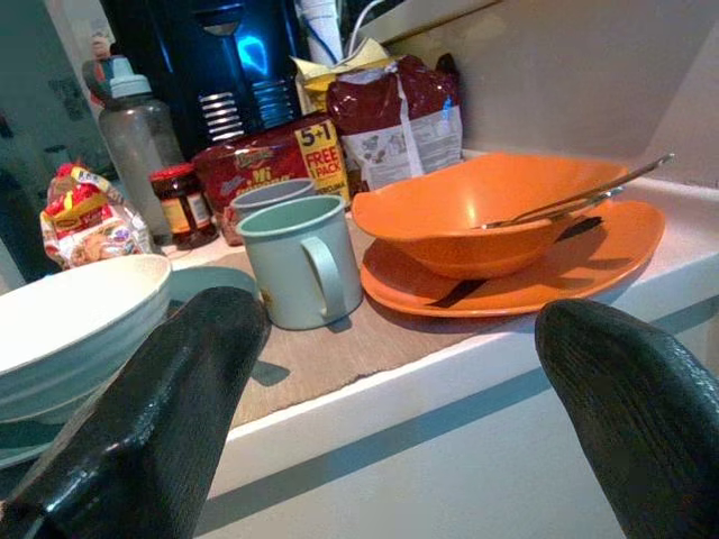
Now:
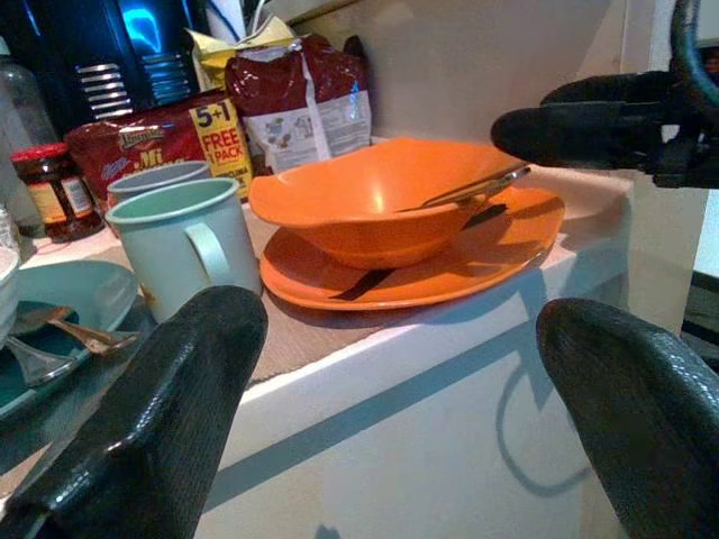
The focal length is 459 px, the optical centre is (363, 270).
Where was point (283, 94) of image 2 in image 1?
[379, 114]
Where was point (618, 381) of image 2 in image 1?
on the gripper
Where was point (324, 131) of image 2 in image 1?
[416, 147]
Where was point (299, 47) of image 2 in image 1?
[395, 69]
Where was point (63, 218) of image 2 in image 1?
[187, 228]
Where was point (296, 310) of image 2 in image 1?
[393, 314]
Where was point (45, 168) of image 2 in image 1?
[175, 186]
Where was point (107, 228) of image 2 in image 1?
[221, 237]
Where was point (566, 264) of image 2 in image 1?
[666, 278]
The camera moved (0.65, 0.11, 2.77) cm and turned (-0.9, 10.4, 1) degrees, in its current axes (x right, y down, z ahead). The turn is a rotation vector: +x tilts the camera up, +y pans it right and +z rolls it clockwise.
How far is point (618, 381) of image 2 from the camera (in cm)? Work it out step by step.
Same point in image 1: it moves with the camera, so can't triangulate
Depth ~ 7.4 cm
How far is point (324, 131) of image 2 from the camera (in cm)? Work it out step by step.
Same point in image 1: (416, 147)
Lens distortion: small
Corrected for the turn = (416, 147) rotated by (0.9, -10.4, -1) degrees = (330, 140)
Parallax in y = 140 - 131 = 9 px, too small to triangulate
Depth ~ 55.5 cm
